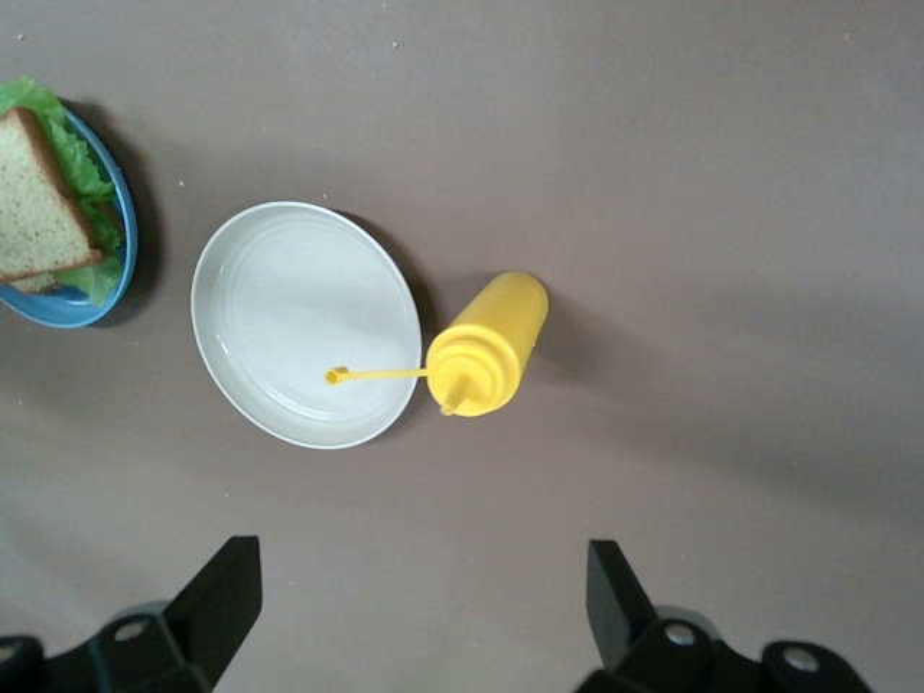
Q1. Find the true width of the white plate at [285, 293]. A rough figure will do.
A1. 20 cm

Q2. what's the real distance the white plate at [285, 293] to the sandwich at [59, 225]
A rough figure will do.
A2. 19 cm

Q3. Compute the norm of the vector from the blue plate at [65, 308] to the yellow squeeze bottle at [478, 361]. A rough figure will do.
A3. 43 cm

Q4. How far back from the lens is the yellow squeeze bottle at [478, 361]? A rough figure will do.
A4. 27 cm

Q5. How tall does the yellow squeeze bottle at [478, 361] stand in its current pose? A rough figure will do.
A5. 16 cm

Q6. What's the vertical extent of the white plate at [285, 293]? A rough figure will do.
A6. 2 cm

